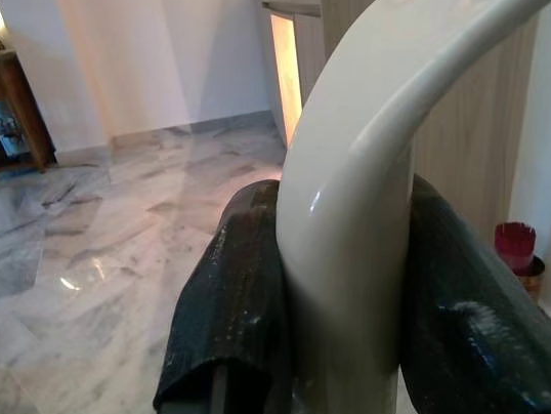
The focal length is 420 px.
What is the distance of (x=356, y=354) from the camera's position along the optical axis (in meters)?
0.067

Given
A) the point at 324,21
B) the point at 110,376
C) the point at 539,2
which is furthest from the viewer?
the point at 110,376

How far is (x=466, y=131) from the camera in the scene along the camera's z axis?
90.2 cm

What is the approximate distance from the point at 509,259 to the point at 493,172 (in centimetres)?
21.7

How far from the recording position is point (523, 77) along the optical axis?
2.796 feet

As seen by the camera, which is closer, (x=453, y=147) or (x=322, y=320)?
(x=322, y=320)

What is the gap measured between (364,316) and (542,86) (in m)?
0.970

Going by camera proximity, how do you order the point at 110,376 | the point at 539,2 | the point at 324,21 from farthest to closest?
the point at 110,376
the point at 324,21
the point at 539,2

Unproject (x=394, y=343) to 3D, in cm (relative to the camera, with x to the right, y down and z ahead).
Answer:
(2.0, 2.3, 6.9)

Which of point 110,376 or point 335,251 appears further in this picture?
point 110,376

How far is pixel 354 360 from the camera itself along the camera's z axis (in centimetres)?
6.7

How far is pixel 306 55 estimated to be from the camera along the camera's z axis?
1.022m

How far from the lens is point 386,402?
77 millimetres

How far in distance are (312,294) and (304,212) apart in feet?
0.042

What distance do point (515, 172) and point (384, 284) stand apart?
3.459ft

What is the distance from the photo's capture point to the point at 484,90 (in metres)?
0.860

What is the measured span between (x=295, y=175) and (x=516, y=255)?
0.939m

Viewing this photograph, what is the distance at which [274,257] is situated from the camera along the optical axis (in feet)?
0.205

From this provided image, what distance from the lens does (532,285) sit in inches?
33.64

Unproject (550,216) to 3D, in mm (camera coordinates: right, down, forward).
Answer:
(589, 21, 876)

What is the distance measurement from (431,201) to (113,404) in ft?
3.618

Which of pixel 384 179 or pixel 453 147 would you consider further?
pixel 453 147

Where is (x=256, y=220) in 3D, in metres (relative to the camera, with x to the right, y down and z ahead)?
(-0.003, 0.002, 0.067)
